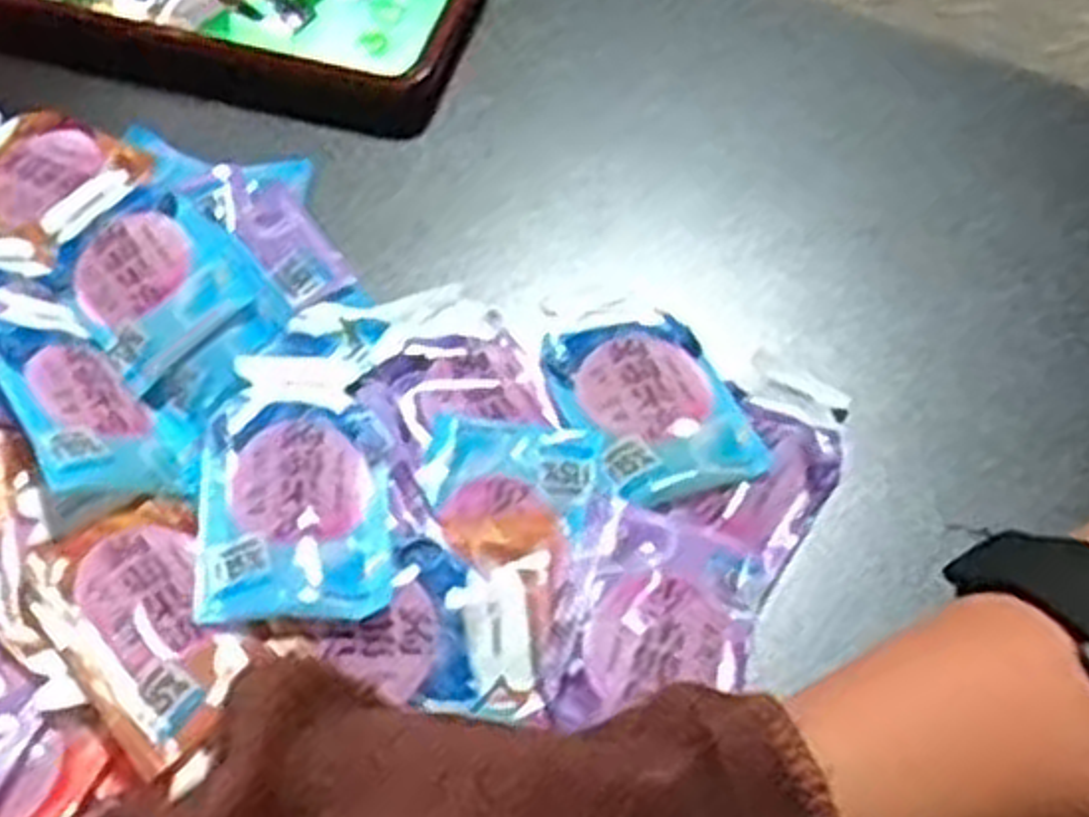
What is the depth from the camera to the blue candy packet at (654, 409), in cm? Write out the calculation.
Edges: (586, 316), (706, 493)
Physical size parallel to the image plane ≈ 6.1 cm
Size in the image = √((706 - 586)² + (493 - 316)²) = 214 px
Focal length ≈ 1390 px
Distance from the camera = focal length · physical size / size in the image = 1390 · 6.1 / 214 = 39.6 cm
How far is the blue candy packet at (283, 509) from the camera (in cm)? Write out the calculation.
Edges: (294, 396), (294, 620)
Physical size parallel to the image plane ≈ 5.8 cm
Size in the image = 620 - 396 = 224 px
Distance from the camera = focal length · physical size / size in the image = 1390 · 5.8 / 224 = 36.0 cm
